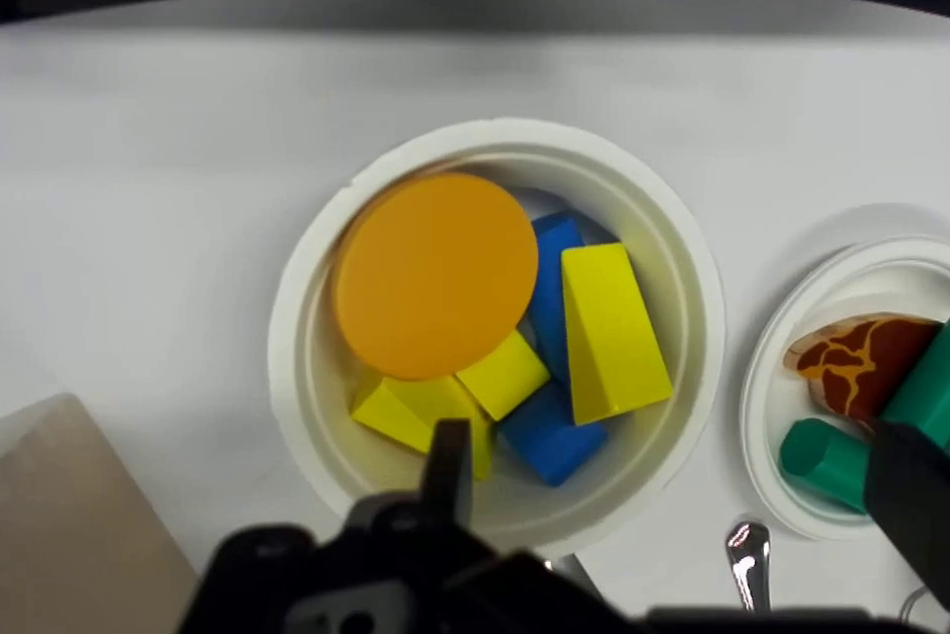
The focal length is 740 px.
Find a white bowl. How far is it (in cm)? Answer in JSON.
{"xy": [529, 153], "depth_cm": 23.9}
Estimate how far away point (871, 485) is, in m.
0.159
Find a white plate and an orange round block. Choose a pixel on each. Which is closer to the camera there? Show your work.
White plate: pixel (908, 274), depth ≈ 34.4 cm
Orange round block: pixel (436, 257), depth ≈ 23.3 cm
Comparison: 23.3 < 34.4
Answer: orange round block
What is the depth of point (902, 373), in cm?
34.7
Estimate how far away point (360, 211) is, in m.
0.221
